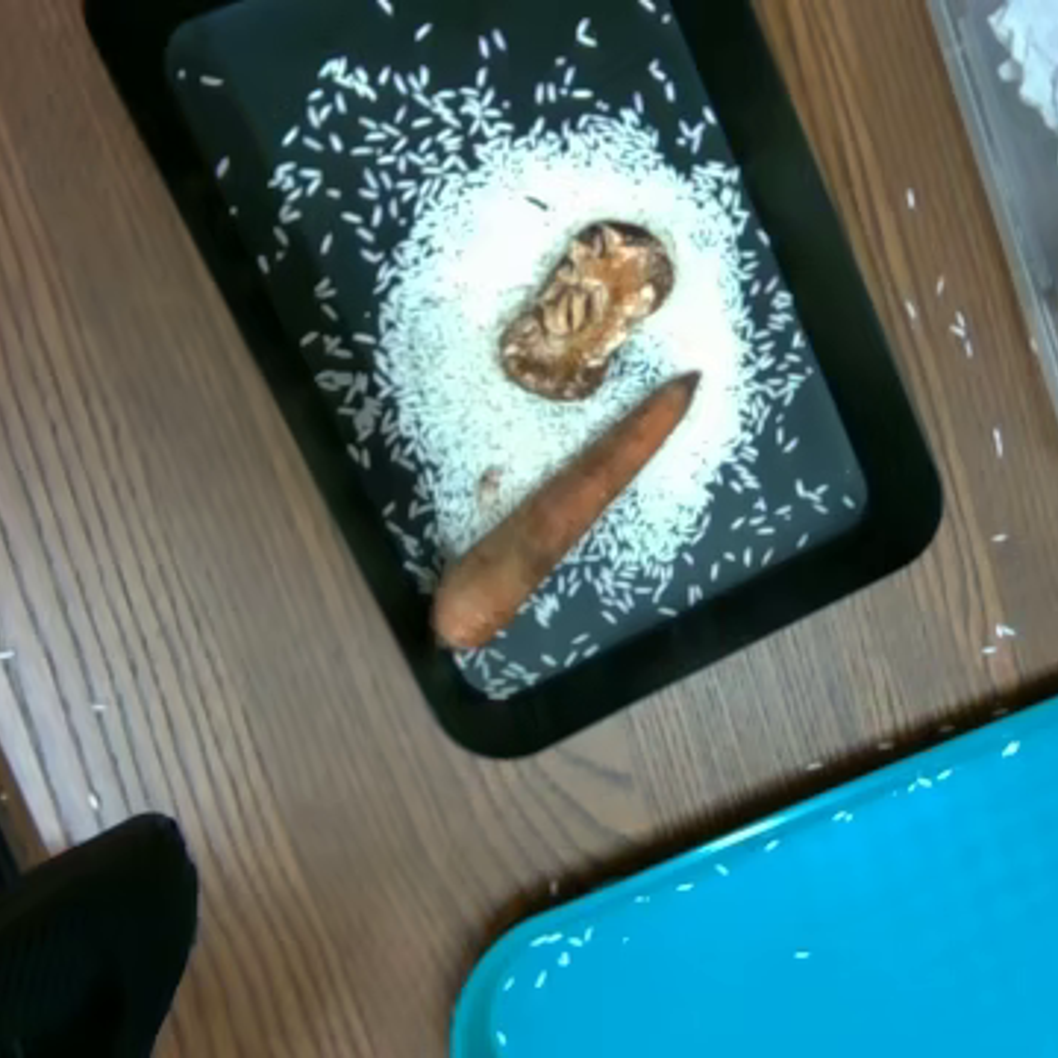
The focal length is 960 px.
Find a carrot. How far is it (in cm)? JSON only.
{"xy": [509, 562], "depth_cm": 31.3}
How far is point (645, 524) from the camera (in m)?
0.346
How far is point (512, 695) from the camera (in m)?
0.343
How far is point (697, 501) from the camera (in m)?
0.350
